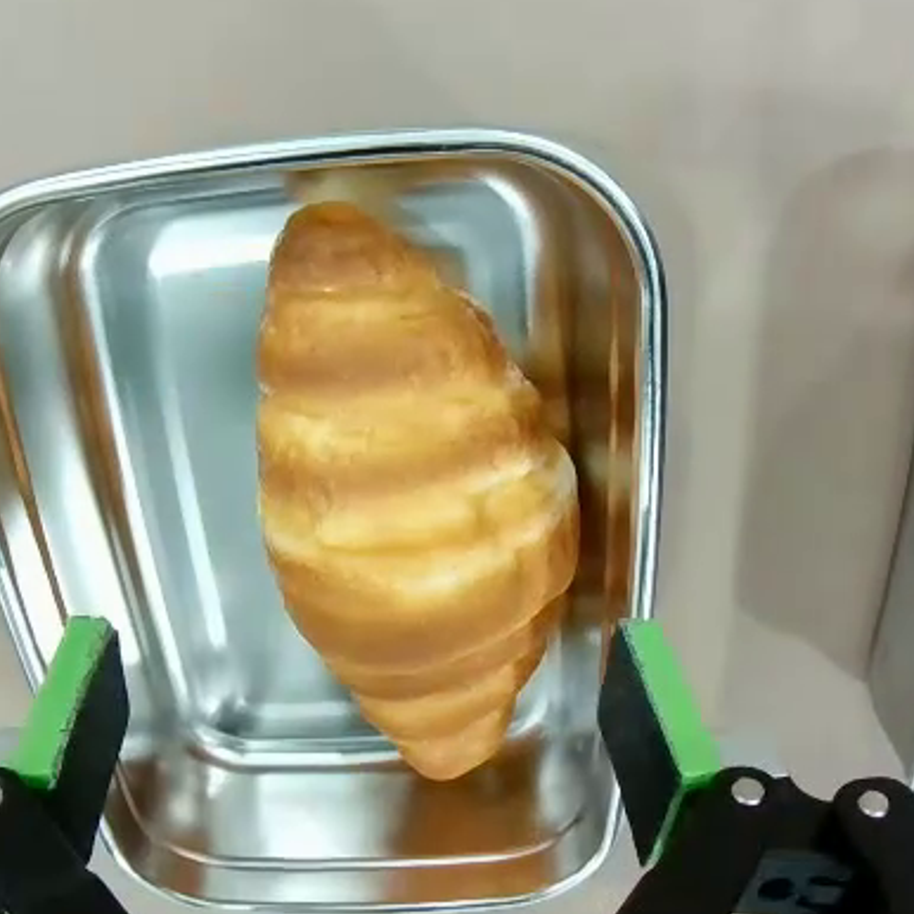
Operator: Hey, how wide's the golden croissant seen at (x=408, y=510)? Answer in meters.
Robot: Around 0.067 meters.
